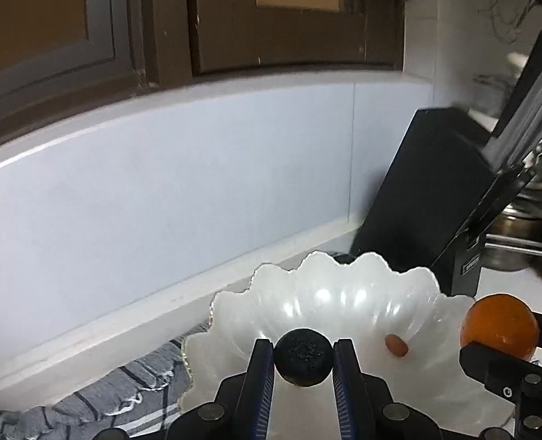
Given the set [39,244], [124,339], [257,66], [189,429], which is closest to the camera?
[189,429]

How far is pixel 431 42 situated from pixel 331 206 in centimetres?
32.1

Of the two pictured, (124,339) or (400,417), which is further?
(124,339)

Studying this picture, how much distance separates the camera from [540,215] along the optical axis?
0.336 metres

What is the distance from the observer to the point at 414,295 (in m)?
0.329

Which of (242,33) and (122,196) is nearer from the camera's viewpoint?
(122,196)

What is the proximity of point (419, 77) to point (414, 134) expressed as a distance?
0.826 feet

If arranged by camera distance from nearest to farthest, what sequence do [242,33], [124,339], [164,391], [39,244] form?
[39,244], [164,391], [124,339], [242,33]

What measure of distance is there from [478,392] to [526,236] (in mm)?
274

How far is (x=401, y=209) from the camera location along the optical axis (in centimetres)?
35.3

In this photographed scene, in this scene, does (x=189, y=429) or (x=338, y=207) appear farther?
(x=338, y=207)

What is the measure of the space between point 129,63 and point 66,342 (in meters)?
0.327

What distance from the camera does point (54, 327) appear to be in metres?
0.285

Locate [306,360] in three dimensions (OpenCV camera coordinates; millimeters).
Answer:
(12, 50, 111)

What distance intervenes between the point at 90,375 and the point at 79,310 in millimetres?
76

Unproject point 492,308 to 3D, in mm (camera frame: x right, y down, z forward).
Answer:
(109, 41, 135)

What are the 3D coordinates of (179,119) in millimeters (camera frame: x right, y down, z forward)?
(-84, -92, 289)

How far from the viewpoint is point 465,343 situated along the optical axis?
0.140 m

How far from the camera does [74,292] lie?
0.288m

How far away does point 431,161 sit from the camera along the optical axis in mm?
300

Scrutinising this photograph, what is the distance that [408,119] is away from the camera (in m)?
0.462

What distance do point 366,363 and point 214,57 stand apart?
36.5 centimetres

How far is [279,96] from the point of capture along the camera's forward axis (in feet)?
1.103
